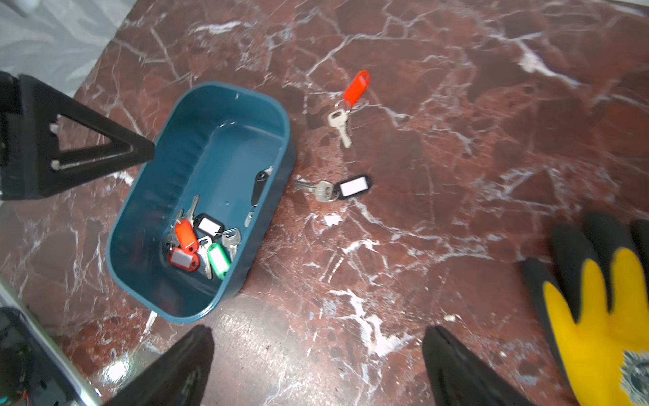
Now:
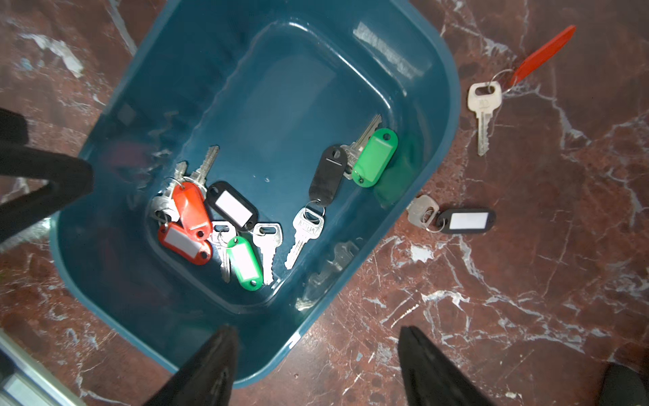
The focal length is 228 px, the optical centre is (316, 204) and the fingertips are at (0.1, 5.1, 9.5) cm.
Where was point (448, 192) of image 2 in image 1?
[337, 175]
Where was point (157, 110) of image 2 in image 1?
[163, 182]
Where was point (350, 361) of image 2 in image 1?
[305, 322]
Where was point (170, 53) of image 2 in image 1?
[165, 150]
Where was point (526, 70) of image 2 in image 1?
[352, 97]
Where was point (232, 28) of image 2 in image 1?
[197, 133]
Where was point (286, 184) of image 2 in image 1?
[238, 202]
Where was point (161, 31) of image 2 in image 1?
[159, 141]
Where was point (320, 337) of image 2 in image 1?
[279, 306]
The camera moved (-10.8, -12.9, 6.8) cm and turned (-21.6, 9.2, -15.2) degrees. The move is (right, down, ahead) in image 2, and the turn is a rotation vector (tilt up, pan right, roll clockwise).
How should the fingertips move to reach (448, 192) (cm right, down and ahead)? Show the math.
Match in image 1: (337, 175)
Lens distortion: small
Corrected for the turn = (337, 175) rotated by (21.6, -9.2, 15.2) degrees = (321, 82)
Parallax in x = 321 - 448 = -127 px
Pixels from centre = 321 - 316 = 5 px
Depth = (focal length * move right - pixels from centre * move ahead) / parallax = (228 * (-10.8) - 5 * 6.8) / (-127) = (-2462.4 - 34) / (-127) = -2496.4 / (-127) = 19.7 cm
Right of the camera = (x - centre x) * depth / focal length = (448 - 316) * 19.7 / 228 = 11.4 cm
Down from the camera = (y - centre y) * depth / focal length = (192 - 204) * 19.7 / 228 = -1.0 cm
From the fingertips = (right, down, depth) - fingertips = (11.4, -1.0, 19.7) - (0.1, 5.1, 9.5) = (11.3, -6.1, 10.2) cm
Would the fingertips close on that exact spot? no
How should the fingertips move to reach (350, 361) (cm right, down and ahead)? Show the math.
Match in image 1: (305, 322)
Lens distortion: small
Corrected for the turn = (305, 322) rotated by (21.6, -9.2, 15.2) degrees = (253, 219)
Parallax in y = 219 - 361 = -142 px
Pixels from centre = 219 - 204 = 15 px
Depth = (focal length * move down - pixels from centre * move ahead) / parallax = (228 * (-12.9) - 15 * 6.8) / (-142) = (-2941.2 - 102) / (-142) = -3043.2 / (-142) = 21.4 cm
Right of the camera ~ 3.2 cm
Down from the camera ~ 13.7 cm
From the fingertips = (right, down, depth) - fingertips = (3.2, 13.7, 21.4) - (0.1, 5.1, 9.5) = (3.1, 8.6, 11.9) cm
Would the fingertips close on that exact spot? no
